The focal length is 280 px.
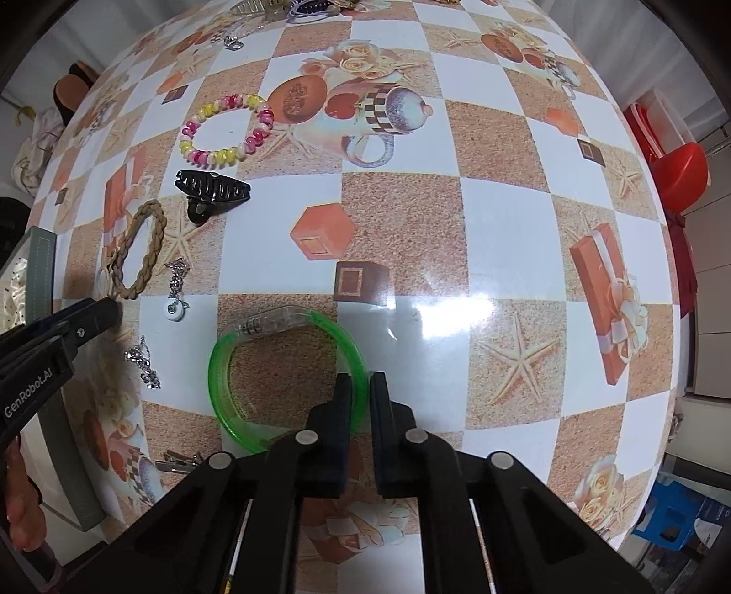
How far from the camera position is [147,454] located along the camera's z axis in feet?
0.428

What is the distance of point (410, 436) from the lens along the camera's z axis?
0.078 m

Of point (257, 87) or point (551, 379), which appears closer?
point (551, 379)

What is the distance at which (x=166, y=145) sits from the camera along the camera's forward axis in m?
0.148

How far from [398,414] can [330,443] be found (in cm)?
2.8

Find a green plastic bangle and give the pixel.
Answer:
(256, 361)

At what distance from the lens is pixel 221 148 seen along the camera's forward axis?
144 mm

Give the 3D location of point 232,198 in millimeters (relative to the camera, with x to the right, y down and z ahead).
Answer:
(-67, -60, 131)

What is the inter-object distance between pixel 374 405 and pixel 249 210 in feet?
0.388

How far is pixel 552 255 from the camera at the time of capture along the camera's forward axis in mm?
129

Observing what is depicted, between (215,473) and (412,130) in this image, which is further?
(412,130)

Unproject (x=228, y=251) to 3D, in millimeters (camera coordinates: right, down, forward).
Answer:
(-70, -32, 138)

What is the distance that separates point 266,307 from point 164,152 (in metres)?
0.154

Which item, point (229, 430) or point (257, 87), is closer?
point (229, 430)

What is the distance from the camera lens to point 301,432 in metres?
0.079

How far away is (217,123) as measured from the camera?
147mm

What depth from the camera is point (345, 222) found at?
0.136 m

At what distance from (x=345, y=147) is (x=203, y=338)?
13.2 cm
